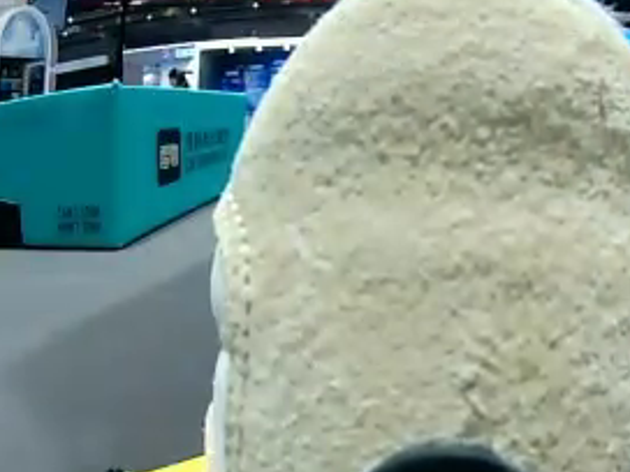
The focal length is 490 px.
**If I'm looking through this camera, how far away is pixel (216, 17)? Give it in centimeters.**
About 512.6 centimeters from the camera.

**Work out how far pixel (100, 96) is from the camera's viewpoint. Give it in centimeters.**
It's 38.1 centimeters away.

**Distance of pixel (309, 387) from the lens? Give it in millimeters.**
The depth is 55 millimeters.

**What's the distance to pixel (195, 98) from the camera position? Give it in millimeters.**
Close to 544 millimeters.

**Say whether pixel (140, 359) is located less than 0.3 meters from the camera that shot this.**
Yep

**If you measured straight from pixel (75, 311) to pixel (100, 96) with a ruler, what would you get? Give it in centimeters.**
approx 19.3 centimeters

